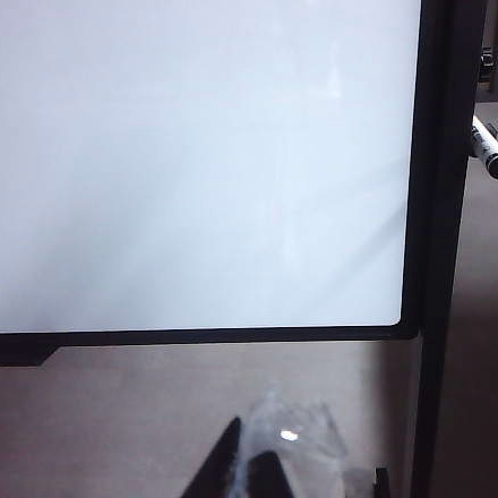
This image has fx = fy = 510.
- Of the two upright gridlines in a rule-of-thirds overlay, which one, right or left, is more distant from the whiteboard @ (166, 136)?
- Right.
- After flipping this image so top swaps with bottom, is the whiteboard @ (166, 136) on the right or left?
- Left.
